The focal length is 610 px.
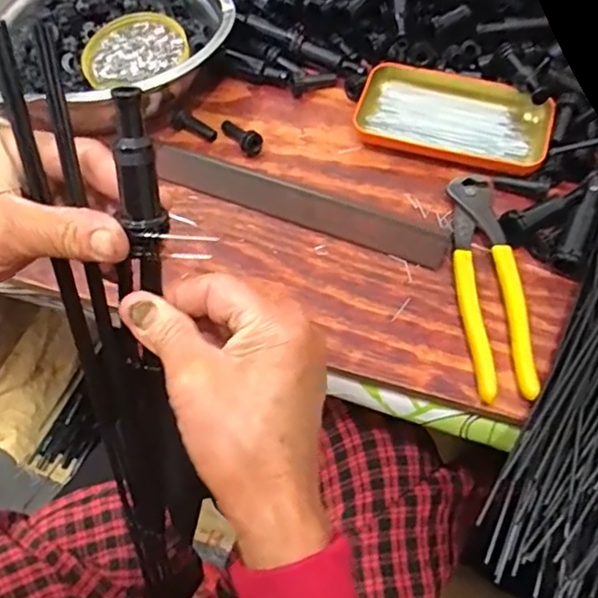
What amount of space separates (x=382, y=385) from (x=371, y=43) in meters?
0.295

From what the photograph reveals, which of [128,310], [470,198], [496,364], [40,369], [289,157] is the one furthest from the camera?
[40,369]

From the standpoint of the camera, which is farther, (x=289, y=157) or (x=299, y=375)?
(x=289, y=157)

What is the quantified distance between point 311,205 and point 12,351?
0.901 meters

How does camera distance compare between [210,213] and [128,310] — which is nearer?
[128,310]

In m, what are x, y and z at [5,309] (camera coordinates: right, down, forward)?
(-0.514, 0.019, 1.063)

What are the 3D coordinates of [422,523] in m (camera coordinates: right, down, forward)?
(0.092, 0.167, 0.452)

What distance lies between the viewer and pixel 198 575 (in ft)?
1.816

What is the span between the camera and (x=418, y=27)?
50.4 centimetres

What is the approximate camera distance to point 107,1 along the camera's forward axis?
0.531 m

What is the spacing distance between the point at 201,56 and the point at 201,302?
24.9cm

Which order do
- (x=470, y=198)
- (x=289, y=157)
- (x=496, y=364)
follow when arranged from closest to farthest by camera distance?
(x=496, y=364) < (x=470, y=198) < (x=289, y=157)

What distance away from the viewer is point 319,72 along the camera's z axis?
512 millimetres

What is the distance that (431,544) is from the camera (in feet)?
1.498

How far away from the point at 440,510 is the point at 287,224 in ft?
0.807

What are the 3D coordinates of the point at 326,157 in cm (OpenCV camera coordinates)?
(2.2, -11.3, 48.5)

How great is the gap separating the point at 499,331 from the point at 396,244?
9.2 cm

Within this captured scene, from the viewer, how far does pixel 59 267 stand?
0.300m

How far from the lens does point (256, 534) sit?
244 millimetres

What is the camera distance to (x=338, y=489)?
0.455 m

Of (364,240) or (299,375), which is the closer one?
(299,375)

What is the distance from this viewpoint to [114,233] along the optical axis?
0.276 metres

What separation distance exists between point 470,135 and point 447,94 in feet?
0.144
